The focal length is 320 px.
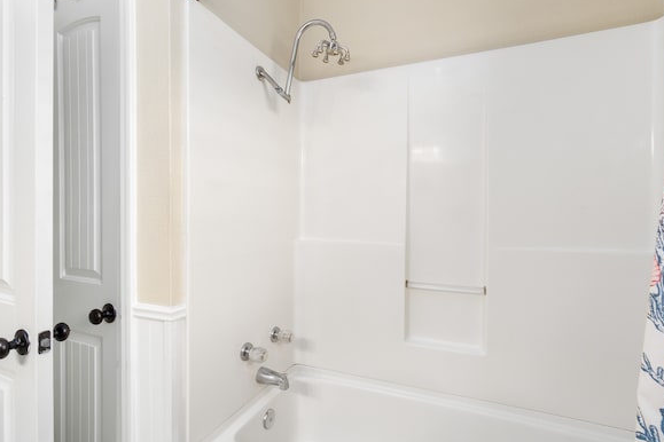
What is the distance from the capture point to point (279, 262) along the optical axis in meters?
1.61

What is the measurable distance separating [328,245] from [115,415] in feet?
3.55

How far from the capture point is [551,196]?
1.31 m

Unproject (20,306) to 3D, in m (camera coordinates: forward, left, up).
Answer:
(0.91, 0.85, -0.23)

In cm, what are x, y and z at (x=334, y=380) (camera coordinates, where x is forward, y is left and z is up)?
(165, -1, -82)

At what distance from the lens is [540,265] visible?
1.31 meters

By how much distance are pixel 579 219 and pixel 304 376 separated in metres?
1.46

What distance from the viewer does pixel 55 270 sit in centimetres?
137

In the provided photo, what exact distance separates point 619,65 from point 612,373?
3.92ft

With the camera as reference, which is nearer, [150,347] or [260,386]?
[150,347]

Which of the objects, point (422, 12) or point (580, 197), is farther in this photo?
point (422, 12)

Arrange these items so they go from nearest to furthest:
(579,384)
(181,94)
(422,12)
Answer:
(181,94), (579,384), (422,12)

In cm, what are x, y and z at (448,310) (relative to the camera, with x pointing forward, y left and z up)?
(150, -55, -42)

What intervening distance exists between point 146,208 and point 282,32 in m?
1.11

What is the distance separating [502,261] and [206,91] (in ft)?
4.41

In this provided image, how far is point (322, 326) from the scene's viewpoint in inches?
67.6

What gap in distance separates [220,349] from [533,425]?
128 cm

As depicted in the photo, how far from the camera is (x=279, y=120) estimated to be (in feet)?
5.23

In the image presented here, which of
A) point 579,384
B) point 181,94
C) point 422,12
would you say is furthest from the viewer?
point 422,12

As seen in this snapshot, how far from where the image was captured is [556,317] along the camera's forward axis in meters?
1.29

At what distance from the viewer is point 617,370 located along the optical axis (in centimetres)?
121

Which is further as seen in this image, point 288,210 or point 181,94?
point 288,210

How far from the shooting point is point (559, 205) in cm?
129
